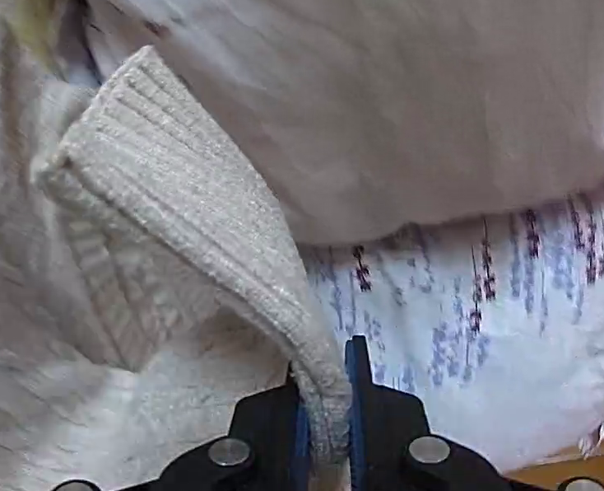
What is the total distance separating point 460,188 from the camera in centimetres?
23.7

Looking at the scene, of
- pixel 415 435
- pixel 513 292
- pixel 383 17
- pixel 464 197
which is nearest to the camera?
pixel 415 435

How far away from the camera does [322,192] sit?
230 millimetres

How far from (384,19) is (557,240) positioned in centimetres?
23.9

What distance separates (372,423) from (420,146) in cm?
14.5

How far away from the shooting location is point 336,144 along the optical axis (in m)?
0.201

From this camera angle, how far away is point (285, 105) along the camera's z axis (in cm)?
18.1

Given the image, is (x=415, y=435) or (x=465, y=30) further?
(x=465, y=30)

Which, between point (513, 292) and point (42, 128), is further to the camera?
point (513, 292)

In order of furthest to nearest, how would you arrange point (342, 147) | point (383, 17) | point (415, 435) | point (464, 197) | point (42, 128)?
point (464, 197)
point (342, 147)
point (42, 128)
point (383, 17)
point (415, 435)

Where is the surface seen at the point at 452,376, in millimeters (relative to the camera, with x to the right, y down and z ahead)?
(113, 100, 363)

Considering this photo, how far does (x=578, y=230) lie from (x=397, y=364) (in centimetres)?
16.5

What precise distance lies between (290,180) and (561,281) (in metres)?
0.226

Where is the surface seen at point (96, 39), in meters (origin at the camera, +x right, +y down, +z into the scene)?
(-0.084, -0.083, 0.181)

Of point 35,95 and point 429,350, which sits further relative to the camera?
point 429,350

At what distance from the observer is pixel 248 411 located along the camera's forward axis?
0.087 meters

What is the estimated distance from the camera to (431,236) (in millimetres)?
327

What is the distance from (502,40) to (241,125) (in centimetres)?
10.1

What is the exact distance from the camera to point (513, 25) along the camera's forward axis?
145 mm

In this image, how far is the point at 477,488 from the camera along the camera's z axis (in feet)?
0.210

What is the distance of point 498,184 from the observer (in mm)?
231

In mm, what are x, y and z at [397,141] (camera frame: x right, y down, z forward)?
(39, -43, 201)
